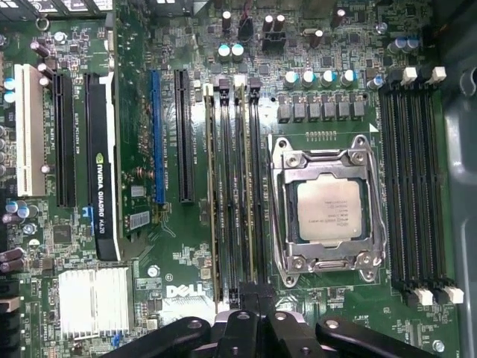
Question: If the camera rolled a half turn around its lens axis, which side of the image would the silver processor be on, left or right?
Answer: Left

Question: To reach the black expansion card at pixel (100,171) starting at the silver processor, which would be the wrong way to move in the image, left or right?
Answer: Right

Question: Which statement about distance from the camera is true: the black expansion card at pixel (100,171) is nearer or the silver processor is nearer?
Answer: The black expansion card is nearer

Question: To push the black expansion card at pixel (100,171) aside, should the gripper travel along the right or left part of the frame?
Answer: Left

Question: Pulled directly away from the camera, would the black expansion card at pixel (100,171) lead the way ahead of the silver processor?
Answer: No

